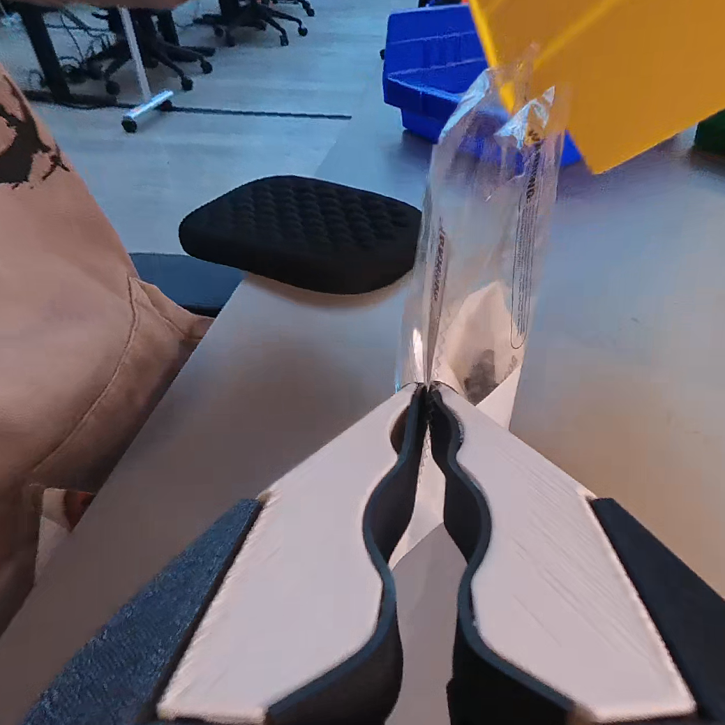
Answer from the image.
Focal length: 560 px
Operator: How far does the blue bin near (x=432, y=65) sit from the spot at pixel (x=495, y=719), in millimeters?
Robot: 698 millimeters
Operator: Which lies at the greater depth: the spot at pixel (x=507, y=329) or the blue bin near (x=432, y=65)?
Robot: the blue bin near (x=432, y=65)
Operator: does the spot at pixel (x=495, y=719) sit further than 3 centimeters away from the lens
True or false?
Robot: true
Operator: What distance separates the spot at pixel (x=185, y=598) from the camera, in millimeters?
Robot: 77 millimeters
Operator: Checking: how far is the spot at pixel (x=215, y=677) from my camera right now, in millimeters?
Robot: 65 millimeters
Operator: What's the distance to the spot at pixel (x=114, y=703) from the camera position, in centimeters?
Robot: 6.3 centimeters
